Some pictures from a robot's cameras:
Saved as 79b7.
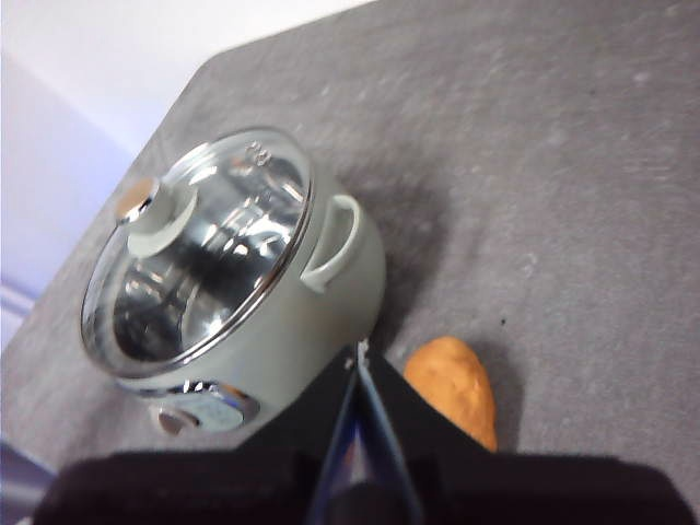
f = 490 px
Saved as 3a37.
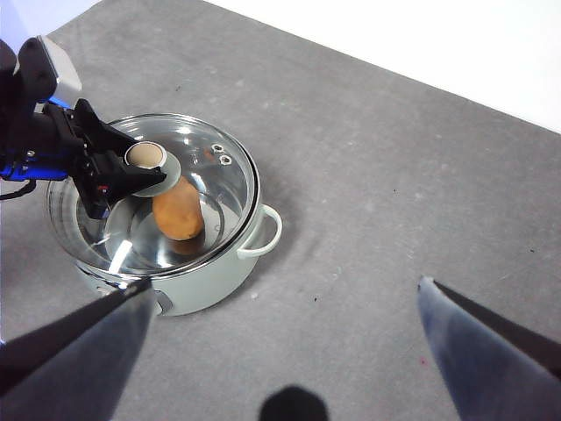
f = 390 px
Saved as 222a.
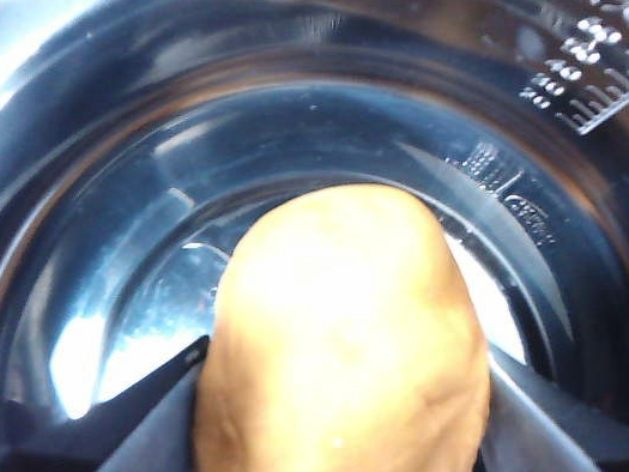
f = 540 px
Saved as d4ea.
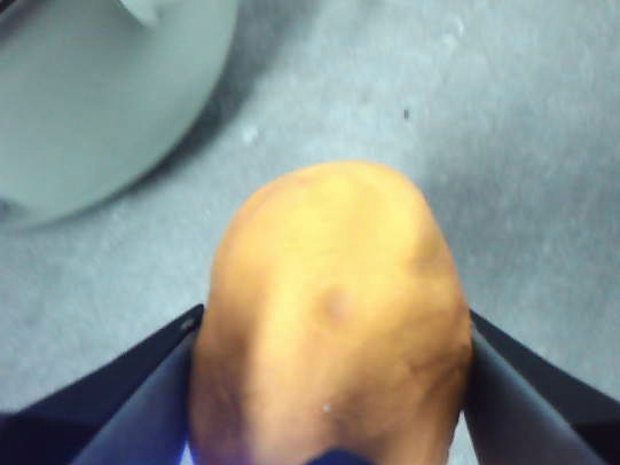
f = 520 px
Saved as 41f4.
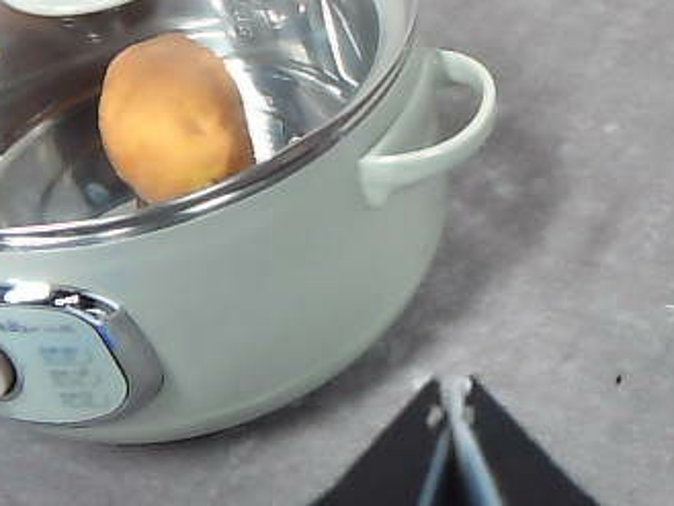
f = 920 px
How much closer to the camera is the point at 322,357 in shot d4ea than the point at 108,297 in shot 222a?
78 mm.
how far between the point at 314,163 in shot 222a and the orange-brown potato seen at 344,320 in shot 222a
73 mm.
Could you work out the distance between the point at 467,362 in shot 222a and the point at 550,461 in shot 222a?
22 mm.
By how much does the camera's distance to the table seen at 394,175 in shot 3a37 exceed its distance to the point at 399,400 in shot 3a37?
191 mm.
